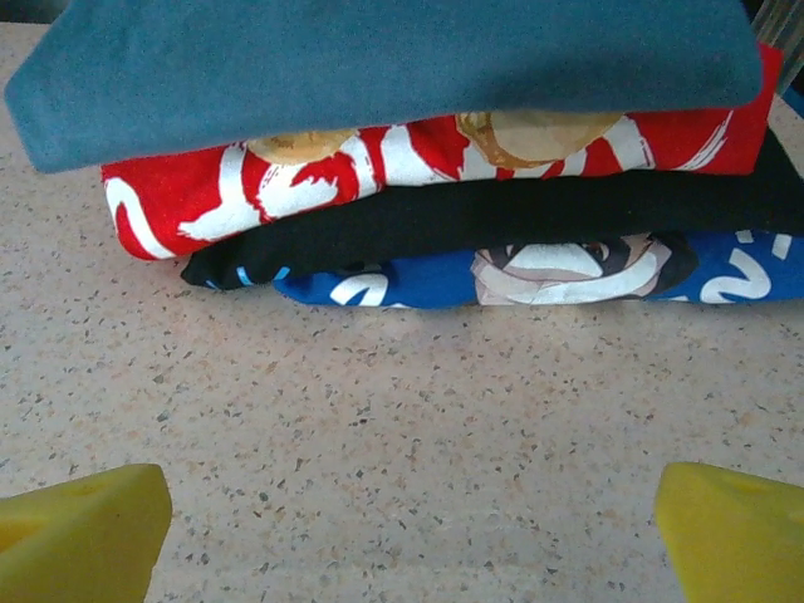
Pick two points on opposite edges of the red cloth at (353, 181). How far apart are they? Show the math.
Actual size ≈ 23.9 cm
Opposite edges: (116, 224), (769, 107)
Size in pixels = √((769 − 116)² + (224 − 107)²) = 663 px
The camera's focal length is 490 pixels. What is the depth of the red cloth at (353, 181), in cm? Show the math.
Depth = focal length × actual size / size in pixels = 490 × 23.9 / 663 = 17.7 cm
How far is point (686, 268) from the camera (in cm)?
20.3
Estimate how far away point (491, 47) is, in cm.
13.6
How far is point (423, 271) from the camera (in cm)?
20.1
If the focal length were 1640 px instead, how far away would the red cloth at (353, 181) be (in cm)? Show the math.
Depth = focal length × actual size / size in pixels = 1640 × 23.9 / 663 = 59.1 cm
